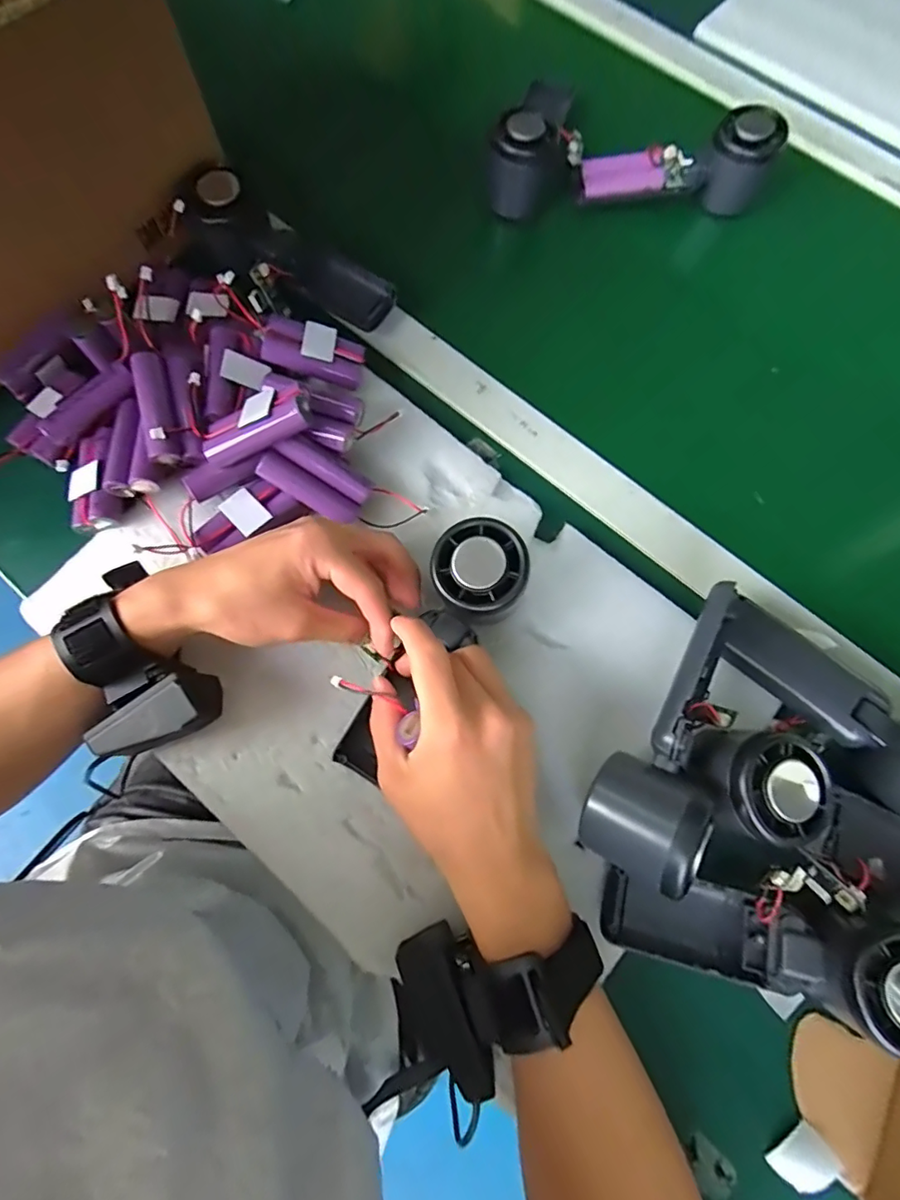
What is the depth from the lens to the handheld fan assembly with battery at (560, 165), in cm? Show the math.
Edge pixels: (488, 150), (782, 150)
Real size across the line of sight ≈ 24.8 cm
Size in pixels = 782 - 488 = 294 px
Focal length ≈ 530 px
Depth = focal length · real size / size in pixels = 530 · 24.8 / 294 = 44.7 cm
